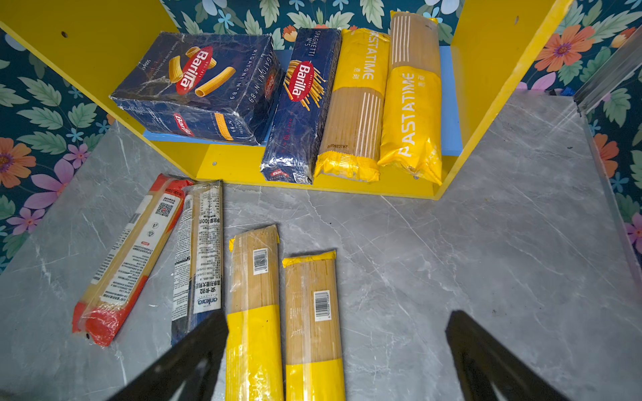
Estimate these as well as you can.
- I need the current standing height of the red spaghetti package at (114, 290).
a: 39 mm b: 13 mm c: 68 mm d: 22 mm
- a: 39 mm
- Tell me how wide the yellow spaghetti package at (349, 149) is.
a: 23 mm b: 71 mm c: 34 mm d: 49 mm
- b: 71 mm
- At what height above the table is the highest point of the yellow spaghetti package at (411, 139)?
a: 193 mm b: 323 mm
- a: 193 mm
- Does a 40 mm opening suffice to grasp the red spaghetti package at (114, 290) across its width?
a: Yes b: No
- b: No
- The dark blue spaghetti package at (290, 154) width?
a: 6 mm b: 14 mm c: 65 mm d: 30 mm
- c: 65 mm
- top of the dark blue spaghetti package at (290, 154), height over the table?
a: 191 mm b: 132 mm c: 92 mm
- a: 191 mm
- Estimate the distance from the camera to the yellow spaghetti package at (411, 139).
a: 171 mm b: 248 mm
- b: 248 mm
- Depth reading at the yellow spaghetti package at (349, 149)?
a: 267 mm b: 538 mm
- a: 267 mm
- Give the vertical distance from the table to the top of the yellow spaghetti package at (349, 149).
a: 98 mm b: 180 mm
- b: 180 mm
